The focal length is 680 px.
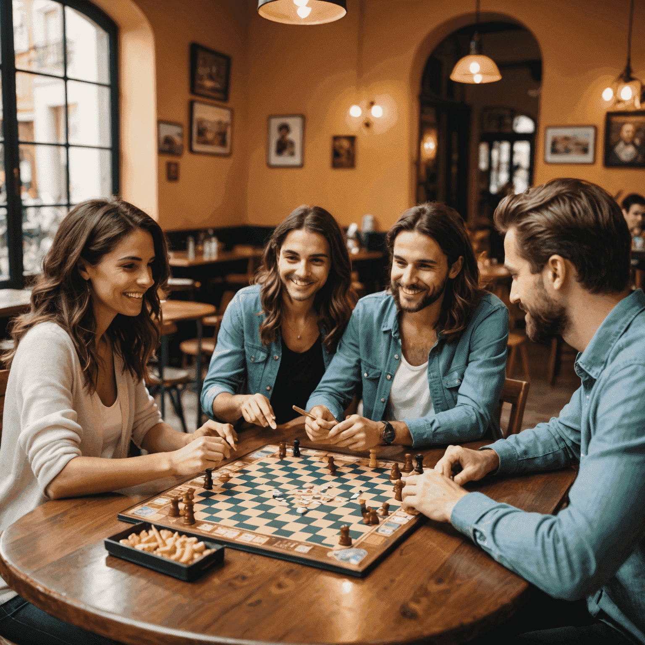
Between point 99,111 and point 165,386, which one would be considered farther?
point 99,111

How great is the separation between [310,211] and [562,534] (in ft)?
5.19

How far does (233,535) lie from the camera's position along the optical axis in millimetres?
1334

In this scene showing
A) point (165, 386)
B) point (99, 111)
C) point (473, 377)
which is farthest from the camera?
point (99, 111)

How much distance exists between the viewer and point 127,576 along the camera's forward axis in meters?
1.17

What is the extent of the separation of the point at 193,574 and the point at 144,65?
20.6 feet

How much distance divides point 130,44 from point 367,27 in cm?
270

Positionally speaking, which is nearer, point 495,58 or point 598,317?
point 598,317

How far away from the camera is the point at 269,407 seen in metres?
2.02

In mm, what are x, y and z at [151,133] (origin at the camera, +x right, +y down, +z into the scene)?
(-1670, -1842, 6617)

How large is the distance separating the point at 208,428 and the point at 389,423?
1.69 feet

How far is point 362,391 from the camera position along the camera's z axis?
7.93ft

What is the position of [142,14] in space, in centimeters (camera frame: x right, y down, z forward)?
(-167, -288, 632)

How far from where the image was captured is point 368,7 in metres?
7.62

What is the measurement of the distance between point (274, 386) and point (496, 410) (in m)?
0.81

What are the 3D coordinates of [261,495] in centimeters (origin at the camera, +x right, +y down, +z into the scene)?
(-14, 40, 155)

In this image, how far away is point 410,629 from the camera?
103 cm

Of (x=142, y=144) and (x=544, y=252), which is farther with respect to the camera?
(x=142, y=144)

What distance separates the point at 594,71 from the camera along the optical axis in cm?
707

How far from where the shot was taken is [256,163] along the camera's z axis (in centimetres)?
832

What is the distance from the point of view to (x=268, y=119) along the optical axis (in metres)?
8.19

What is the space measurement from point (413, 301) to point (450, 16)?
6122mm

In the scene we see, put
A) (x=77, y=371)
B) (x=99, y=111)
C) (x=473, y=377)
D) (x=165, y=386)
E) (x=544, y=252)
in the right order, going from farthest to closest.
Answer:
1. (x=99, y=111)
2. (x=165, y=386)
3. (x=473, y=377)
4. (x=77, y=371)
5. (x=544, y=252)
